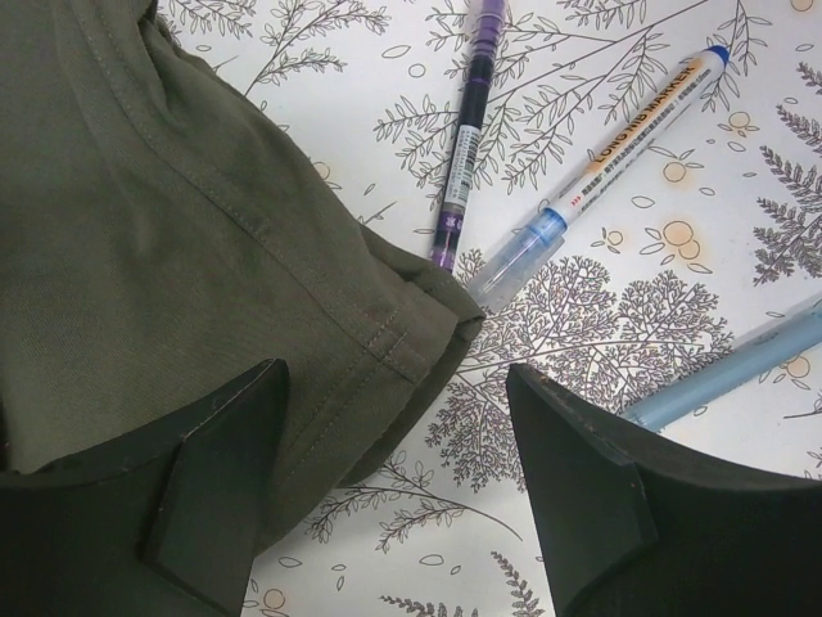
**Is the purple pen or the blue-capped marker @ x=537, y=241 nearer my end effector?
A) the purple pen
B) the blue-capped marker**
B

**How deep is the dark green cloth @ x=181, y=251 relative to the fingertips, in the gripper's pointing direction?
A) 0.7 inches
B) 1.4 inches
C) 2.7 inches**
B

**Which way must you shift to be aligned with the dark green cloth: left or right?
A) right
B) left**
B

